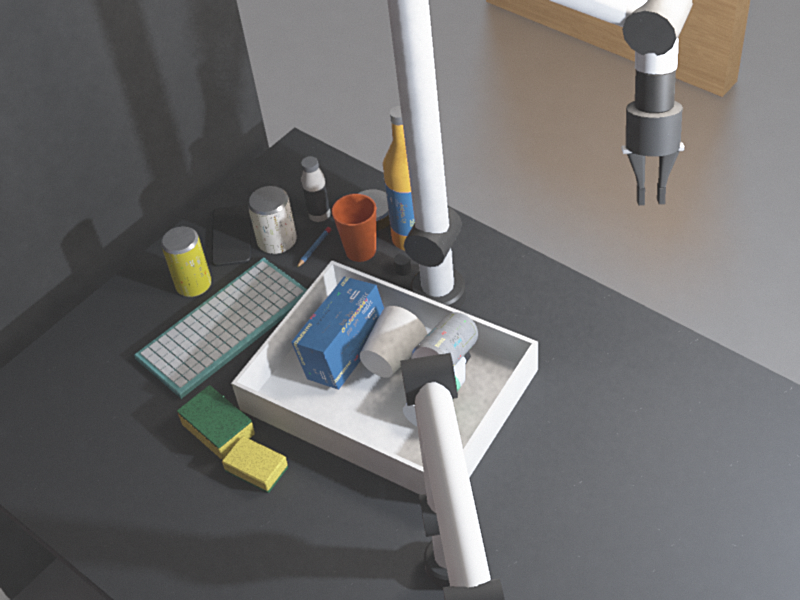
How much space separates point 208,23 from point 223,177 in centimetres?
36.2

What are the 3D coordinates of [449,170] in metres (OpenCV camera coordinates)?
(0.139, -0.363, 3.377)

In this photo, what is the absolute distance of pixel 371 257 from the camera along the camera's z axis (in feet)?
7.24

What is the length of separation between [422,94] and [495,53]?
2.02 metres

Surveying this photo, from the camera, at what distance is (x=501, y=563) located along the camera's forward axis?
1781mm

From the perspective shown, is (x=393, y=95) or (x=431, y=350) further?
(x=393, y=95)

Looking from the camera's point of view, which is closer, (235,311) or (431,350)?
(431,350)

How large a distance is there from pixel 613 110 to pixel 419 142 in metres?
1.79

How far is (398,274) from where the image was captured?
2.17 m

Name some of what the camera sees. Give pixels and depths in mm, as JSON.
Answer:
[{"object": "sponge", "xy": [255, 464], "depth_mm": 1896}, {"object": "cup", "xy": [356, 225], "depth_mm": 2114}]

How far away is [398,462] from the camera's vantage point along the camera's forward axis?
1832 mm

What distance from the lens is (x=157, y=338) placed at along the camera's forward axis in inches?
82.84

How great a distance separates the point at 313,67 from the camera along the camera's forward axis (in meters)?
3.73

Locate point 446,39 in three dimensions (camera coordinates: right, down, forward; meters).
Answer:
(0.145, -0.815, 3.765)

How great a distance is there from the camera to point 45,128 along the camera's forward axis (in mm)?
2089

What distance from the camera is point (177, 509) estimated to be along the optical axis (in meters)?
1.89

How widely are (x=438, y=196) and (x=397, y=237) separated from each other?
295 mm

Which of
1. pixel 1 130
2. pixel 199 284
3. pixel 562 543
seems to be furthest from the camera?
pixel 199 284
